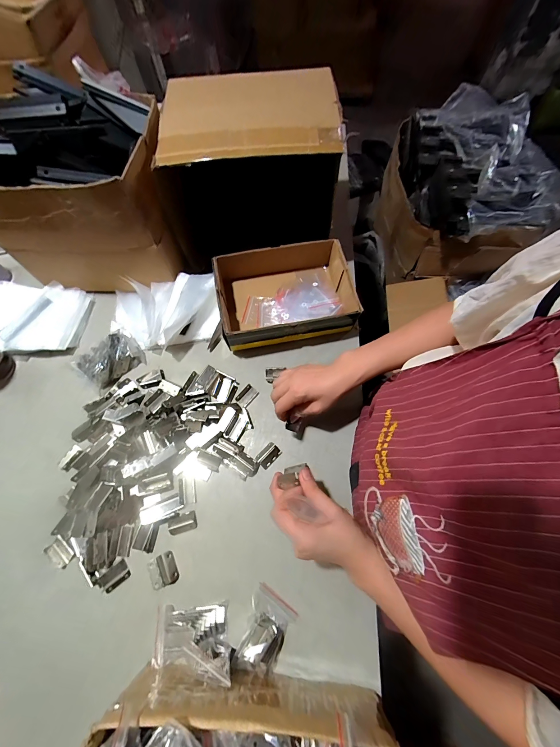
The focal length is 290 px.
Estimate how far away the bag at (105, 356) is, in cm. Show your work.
Endpoints: (86, 377), (135, 341)
True size ≈ 12.0 cm
Size in pixels = √((135 - 86)² + (377 - 341)²) = 61 px
Distance from the camera = focal length × true size / size in pixels = 290 × 12.0 / 61 = 57.0 cm
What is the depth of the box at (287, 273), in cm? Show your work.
Endpoints: (218, 305), (353, 281)
True size ≈ 27.6 cm
Size in pixels = √((353 - 218)² + (305 - 281)²) = 137 px
Distance from the camera = focal length × true size / size in pixels = 290 × 27.6 / 137 = 58.4 cm
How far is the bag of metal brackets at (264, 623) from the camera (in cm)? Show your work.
Endpoints: (266, 584), (238, 670)
True size ≈ 12.5 cm
Size in pixels = √((266 - 238)² + (670 - 584)²) = 90 px
Distance from the camera = focal length × true size / size in pixels = 290 × 12.5 / 90 = 40.3 cm
